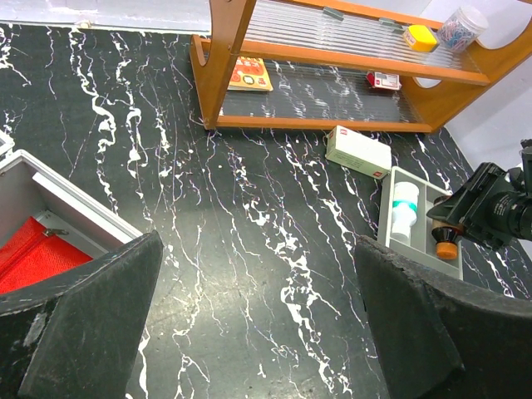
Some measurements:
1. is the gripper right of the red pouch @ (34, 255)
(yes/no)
yes
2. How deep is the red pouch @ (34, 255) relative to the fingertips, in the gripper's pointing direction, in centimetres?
9.1 cm
